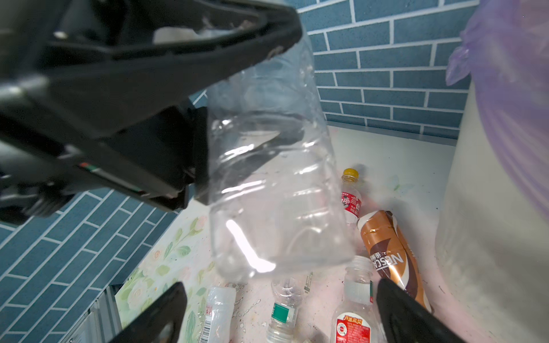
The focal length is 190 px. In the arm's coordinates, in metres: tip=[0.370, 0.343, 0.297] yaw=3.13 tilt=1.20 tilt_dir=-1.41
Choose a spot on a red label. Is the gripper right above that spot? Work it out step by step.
Red label: pixel (351, 332)
Going straight down, the gripper lands at: (348, 328)
Error right in the picture ~ 0.003 m
Error up in the picture ~ -0.005 m
Picture right, in the arm's axes = (cos(yaw), sin(yaw)) = (cos(3.13), sin(3.13)) = (-1.000, 0.012)
Picture up, in the arm's axes = (-sin(yaw), cos(yaw)) = (-0.012, -1.000)
Move = error right * picture right + error up * picture up = 0.003 * (-1.000, 0.012) + (-0.005) * (-0.012, -1.000) = (-0.003, 0.005) m
New position = tip + move = (0.370, 0.343) + (-0.003, 0.005) = (0.367, 0.348) m
Length of the move = sqrt((-0.003)**2 + 0.005**2) = 0.006 m
Lined up (within 0.02 m)? 0.006 < 0.02, so yes
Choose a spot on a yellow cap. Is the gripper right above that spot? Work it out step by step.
Yellow cap: pixel (349, 172)
Going straight down, the gripper lands at: (348, 328)
Error right in the picture ~ 0.059 m
Error up in the picture ~ 0.240 m
Picture right, in the arm's axes = (cos(yaw), sin(yaw)) = (cos(3.13), sin(3.13)) = (-1.000, 0.012)
Picture up, in the arm's axes = (-sin(yaw), cos(yaw)) = (-0.012, -1.000)
Move = error right * picture right + error up * picture up = 0.059 * (-1.000, 0.012) + 0.240 * (-0.012, -1.000) = (-0.062, -0.239) m
New position = tip + move = (0.370, 0.343) + (-0.062, -0.239) = (0.308, 0.104) m
Length of the move = sqrt((-0.062)**2 + (-0.239)**2) = 0.247 m
Lined up (within 0.02 m)? 0.247 >= 0.02, so no
